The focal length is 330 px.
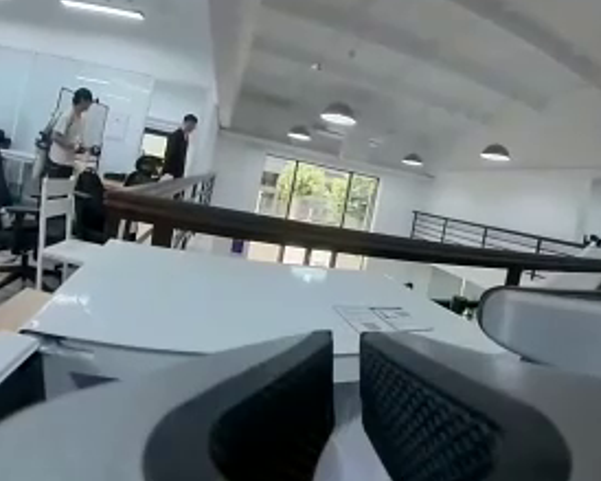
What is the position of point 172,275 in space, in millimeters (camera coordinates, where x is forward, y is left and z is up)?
(377, 145, -42)

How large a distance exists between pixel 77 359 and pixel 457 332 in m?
0.34

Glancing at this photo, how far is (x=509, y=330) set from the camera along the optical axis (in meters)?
0.13

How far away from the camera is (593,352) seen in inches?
3.95

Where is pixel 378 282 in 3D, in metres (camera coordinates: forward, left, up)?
(0.501, -0.117, -0.066)

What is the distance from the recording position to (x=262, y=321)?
1.013 ft

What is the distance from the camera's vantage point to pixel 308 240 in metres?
0.96

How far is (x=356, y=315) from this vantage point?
0.36 m

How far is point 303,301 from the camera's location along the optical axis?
14.91 inches

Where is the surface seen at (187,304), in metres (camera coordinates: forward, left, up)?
(0.315, 0.106, -0.061)

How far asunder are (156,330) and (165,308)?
43 mm

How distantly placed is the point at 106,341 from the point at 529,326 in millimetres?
251

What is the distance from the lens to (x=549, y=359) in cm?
11.4

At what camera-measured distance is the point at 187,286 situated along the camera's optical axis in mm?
355

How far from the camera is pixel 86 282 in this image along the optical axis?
300 millimetres
